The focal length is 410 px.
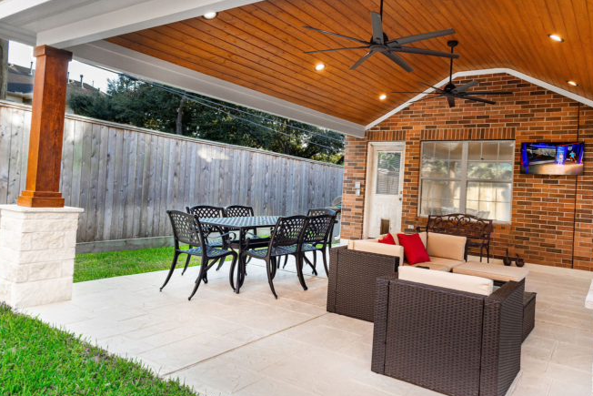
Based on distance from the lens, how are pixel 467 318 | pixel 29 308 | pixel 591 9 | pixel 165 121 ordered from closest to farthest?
pixel 467 318
pixel 591 9
pixel 29 308
pixel 165 121

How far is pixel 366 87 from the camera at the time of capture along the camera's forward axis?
20.9 ft

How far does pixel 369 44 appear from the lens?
144 inches

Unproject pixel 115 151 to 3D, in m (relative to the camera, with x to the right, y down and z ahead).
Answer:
(-2.68, -0.73, 6.66)

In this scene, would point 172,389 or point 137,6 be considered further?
point 137,6

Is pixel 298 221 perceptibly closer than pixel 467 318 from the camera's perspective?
No

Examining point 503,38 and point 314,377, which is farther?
point 503,38

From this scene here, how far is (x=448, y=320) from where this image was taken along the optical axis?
7.73 feet

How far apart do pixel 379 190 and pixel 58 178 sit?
5.41 metres

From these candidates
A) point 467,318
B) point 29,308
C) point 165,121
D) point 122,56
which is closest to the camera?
point 467,318

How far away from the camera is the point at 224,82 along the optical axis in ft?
19.0

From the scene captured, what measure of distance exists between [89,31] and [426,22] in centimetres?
330

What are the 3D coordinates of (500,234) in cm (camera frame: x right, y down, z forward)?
(338, 60, 635)

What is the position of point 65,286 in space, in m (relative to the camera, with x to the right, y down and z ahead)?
(-2.11, 0.81, 4.23)

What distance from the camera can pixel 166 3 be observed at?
3.24 meters

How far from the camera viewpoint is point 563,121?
578 centimetres

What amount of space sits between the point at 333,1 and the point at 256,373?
336cm

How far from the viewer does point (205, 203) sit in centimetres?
793

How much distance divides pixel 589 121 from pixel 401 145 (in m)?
3.19

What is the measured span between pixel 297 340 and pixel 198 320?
944mm

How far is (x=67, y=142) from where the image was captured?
6155 millimetres

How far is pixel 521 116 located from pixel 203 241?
525cm

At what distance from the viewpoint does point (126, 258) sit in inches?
247
